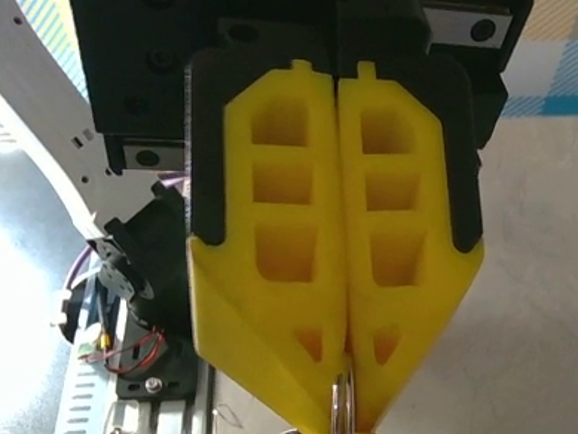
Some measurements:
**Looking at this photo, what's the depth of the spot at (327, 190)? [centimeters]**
10.1 centimeters from the camera.

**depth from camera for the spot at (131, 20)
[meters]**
The depth is 0.120 meters.

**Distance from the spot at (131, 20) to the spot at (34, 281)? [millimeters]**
They're about 553 millimeters apart.

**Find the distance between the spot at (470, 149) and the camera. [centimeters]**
Its depth is about 10.7 centimeters.

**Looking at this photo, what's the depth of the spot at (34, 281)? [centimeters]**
61.3 centimeters or so.

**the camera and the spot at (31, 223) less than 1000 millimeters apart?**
yes

